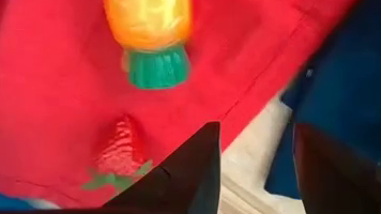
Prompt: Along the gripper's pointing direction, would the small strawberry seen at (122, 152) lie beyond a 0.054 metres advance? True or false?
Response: True

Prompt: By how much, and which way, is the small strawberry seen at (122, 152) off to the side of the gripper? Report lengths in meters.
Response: It's 0.073 metres left.

